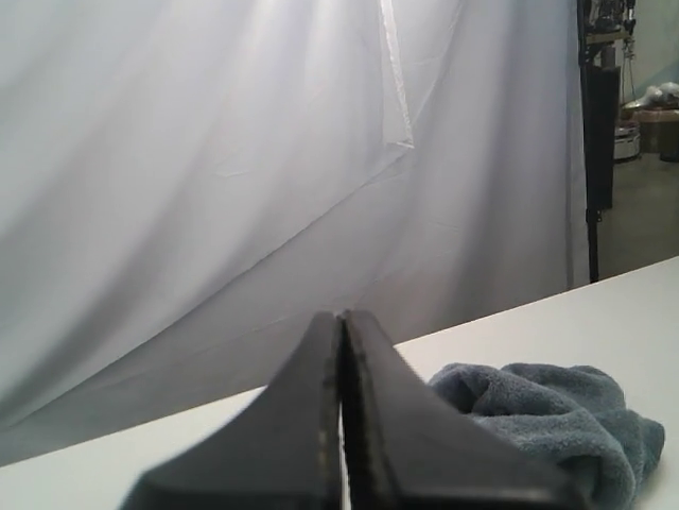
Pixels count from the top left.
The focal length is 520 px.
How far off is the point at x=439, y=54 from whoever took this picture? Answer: The camera is 1.165 metres from the point at x=439, y=54.
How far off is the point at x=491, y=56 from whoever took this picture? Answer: The camera is 1.198 metres from the point at x=491, y=56.
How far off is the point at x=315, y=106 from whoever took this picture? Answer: The camera is 1.108 metres from the point at x=315, y=106.
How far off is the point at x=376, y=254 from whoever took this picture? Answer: The camera is 1.250 metres from the point at x=376, y=254.
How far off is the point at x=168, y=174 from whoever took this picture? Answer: The camera is 1.050 metres from the point at x=168, y=174.
